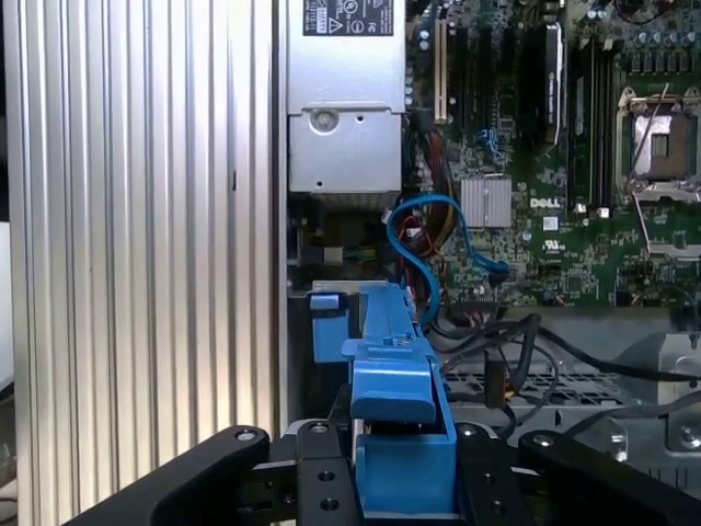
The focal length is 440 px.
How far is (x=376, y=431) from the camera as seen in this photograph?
11.4 cm

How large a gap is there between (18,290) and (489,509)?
0.48 meters

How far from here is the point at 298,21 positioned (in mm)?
236

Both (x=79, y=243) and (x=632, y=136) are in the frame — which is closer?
(x=632, y=136)

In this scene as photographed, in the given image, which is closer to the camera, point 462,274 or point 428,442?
point 428,442

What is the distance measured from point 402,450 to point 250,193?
33.4 centimetres

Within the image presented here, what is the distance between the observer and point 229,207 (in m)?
0.40

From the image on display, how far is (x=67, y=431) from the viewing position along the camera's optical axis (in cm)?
40.9

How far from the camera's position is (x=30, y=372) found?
413 mm

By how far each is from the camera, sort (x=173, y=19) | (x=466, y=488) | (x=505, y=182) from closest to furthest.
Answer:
(x=466, y=488)
(x=505, y=182)
(x=173, y=19)

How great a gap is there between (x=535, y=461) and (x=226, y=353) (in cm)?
33.8

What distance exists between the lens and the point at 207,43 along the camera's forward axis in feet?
1.31

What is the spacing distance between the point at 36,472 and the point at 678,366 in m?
0.56

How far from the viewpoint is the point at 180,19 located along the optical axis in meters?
0.40

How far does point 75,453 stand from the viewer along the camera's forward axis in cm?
41.3

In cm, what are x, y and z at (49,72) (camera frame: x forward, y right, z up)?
(40.2, -28.1, 18.4)

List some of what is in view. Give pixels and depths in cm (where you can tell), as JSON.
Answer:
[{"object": "blue cable", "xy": [433, 284]}, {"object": "blue carrier", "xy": [400, 429], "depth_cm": 11.3}]

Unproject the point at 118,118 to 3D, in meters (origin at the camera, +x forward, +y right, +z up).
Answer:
(0.400, -0.215, 0.139)
